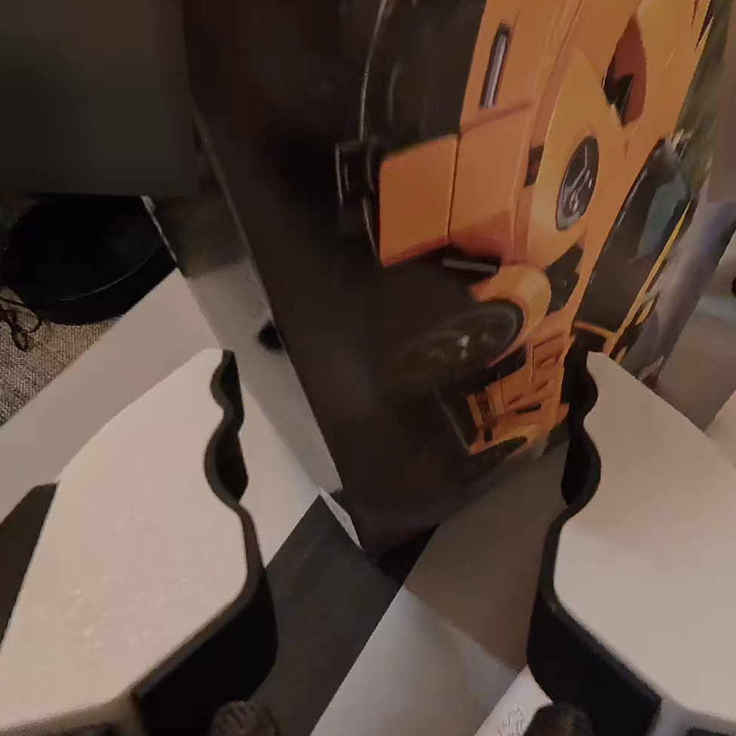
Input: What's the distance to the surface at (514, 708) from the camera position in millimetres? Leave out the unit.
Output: 175
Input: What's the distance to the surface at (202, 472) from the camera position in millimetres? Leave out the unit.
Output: 91
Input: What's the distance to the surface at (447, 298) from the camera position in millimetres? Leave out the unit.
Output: 114
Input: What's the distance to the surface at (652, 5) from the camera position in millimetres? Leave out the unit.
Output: 96
